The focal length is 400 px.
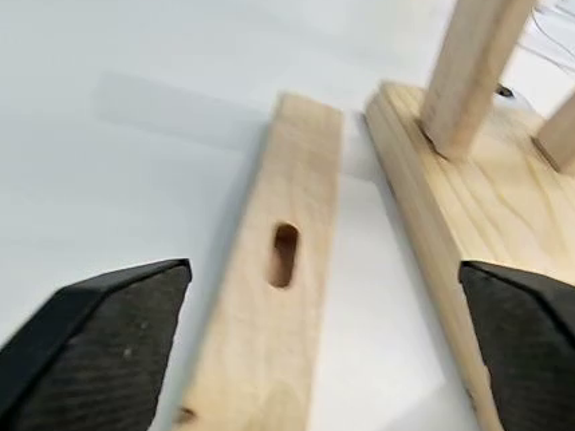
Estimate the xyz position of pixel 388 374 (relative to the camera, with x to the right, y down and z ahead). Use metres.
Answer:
(0.033, 0.052, 0.128)

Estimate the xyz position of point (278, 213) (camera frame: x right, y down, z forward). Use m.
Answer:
(-0.003, -0.001, 0.150)

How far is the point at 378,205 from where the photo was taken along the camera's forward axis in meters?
0.19

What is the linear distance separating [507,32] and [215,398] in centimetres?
15.9

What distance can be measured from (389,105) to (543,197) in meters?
0.09

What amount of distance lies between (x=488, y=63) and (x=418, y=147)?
0.04m

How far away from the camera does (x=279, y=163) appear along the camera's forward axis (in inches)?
6.62

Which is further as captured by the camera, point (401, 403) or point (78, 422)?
point (401, 403)

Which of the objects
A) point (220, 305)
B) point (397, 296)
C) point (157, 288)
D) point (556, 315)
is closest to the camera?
point (556, 315)

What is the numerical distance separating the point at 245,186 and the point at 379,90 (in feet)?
0.33

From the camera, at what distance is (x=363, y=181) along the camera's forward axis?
195 mm

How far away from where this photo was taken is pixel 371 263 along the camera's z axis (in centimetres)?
16.0

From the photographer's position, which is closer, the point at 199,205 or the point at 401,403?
the point at 401,403

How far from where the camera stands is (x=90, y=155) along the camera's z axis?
0.517 ft

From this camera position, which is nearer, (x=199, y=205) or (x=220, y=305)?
(x=220, y=305)

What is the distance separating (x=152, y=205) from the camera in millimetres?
150

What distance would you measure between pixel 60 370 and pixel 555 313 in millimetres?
74

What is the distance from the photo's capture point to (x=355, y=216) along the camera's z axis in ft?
0.58

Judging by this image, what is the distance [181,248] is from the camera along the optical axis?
0.466ft

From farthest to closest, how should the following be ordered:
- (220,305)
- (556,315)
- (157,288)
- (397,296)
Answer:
1. (397,296)
2. (220,305)
3. (157,288)
4. (556,315)

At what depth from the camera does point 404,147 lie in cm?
19.3

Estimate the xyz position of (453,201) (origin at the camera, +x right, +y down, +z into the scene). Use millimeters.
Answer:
(71, -6, 169)

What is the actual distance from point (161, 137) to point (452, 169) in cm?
12.9
